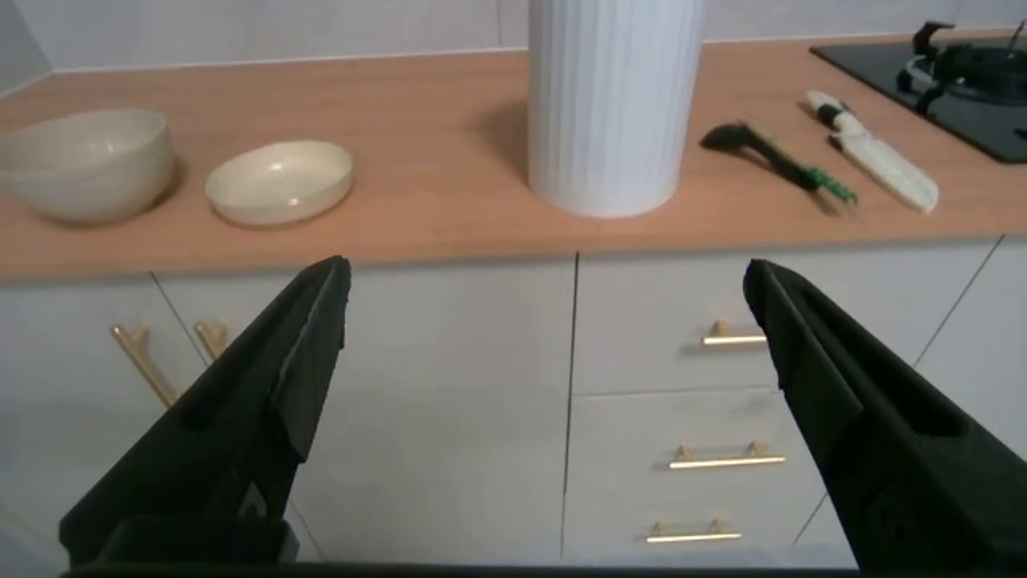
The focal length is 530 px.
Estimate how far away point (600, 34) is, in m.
0.364
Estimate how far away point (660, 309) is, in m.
0.517
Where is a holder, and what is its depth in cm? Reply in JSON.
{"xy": [612, 98], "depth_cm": 38.8}
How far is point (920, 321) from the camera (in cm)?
54.1
